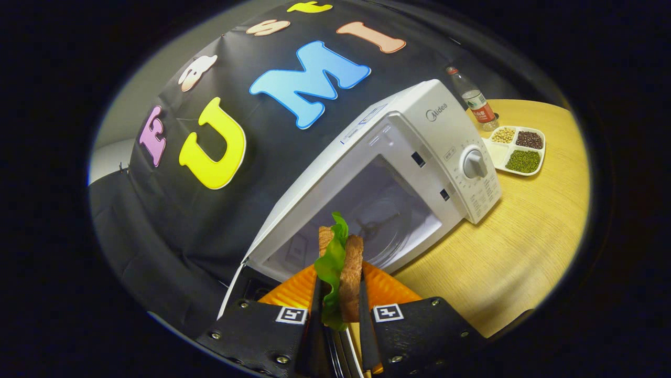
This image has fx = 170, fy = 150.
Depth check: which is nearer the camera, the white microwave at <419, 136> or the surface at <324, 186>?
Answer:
Pretty sure it's the white microwave at <419, 136>.
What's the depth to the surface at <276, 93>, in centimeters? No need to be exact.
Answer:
Estimated at 43 centimeters.
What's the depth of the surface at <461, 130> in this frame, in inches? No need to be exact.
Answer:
About 6 inches from the camera.
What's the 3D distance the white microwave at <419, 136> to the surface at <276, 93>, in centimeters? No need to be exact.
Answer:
Around 49 centimeters, point to point.
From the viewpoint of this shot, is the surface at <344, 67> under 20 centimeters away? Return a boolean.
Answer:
False
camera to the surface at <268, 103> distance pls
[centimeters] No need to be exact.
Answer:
44 centimeters or so.
